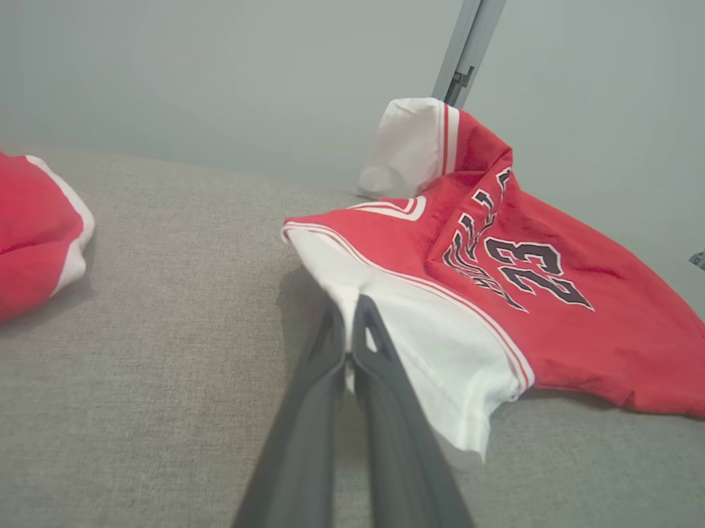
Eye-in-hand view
Input: how far between the spot at (65, 339) and the spot at (60, 310)
(a) 0.4 inches
(b) 0.8 inches
Output: b
Input: Is the spot at (554, 488) farther from the camera than the spot at (640, 232), or is it the other way around?
(a) the spot at (554, 488)
(b) the spot at (640, 232)
Output: b
Input: Quick one: depth of the spot at (60, 310)?
(a) 21.4 inches
(b) 7.1 inches
(c) 12.3 inches
Output: b
Input: please estimate depth for the spot at (65, 339)
(a) 6.6 inches
(b) 10.4 inches
(c) 4.2 inches
Output: a
Input: By what amount is the spot at (299, 28) deeper than the spot at (626, 493)?
(a) 3.8 inches
(b) 7.5 inches
(c) 14.8 inches
(d) 1.9 inches
Output: c
Input: What's the camera depth reading for the spot at (482, 251)?
(a) 26.6 inches
(b) 12.8 inches
(c) 116.2 inches
(d) 55.6 inches
Output: b
